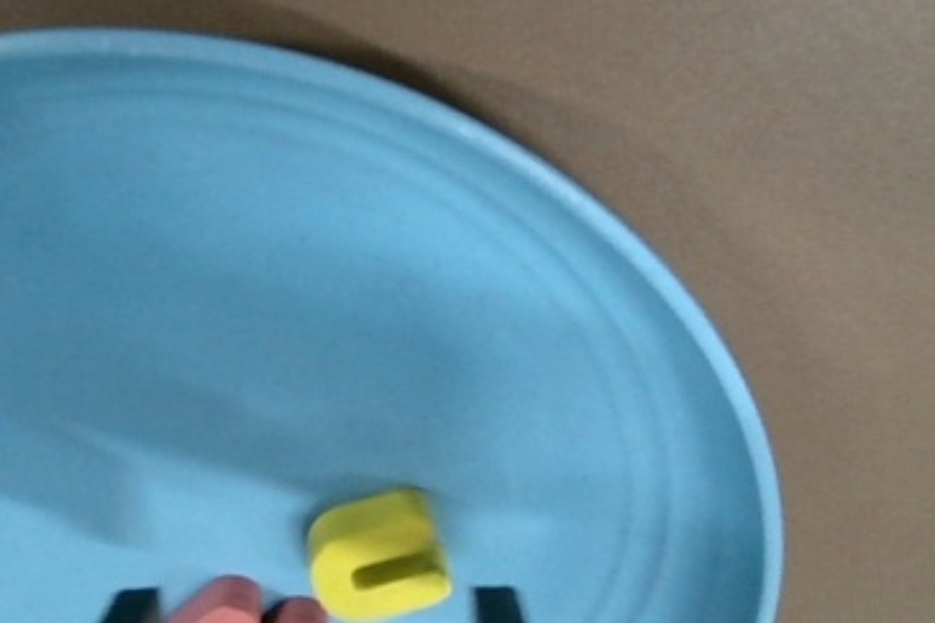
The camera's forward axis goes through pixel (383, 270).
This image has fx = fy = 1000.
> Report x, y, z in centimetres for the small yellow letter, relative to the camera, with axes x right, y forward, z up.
[-0.1, 17.1, -4.9]
